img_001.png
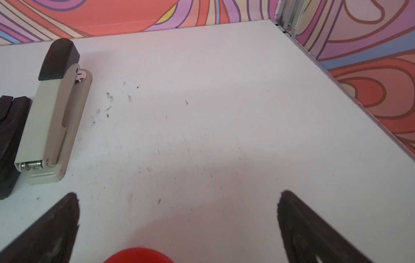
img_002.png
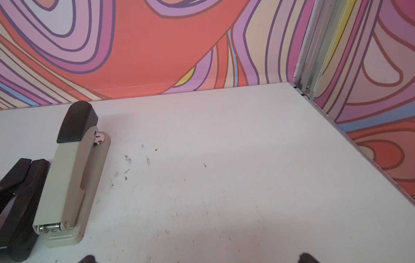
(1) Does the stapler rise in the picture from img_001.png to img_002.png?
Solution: no
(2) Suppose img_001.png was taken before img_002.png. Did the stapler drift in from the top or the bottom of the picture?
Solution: the top
